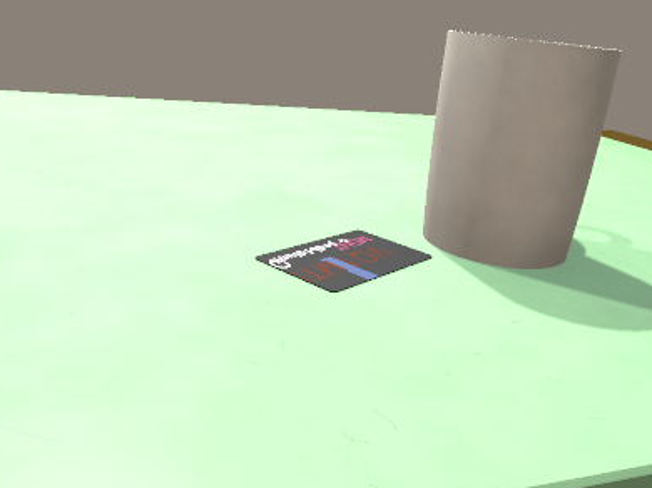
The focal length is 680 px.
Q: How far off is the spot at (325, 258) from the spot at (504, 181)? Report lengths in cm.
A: 10.2
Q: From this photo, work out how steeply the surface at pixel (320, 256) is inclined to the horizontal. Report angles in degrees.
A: 0
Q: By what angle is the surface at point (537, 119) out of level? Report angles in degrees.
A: 89
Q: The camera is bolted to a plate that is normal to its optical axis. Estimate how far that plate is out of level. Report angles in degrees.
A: 71
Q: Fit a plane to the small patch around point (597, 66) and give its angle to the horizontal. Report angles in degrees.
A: 90
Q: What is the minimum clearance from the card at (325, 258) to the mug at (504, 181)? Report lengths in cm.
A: 1.4
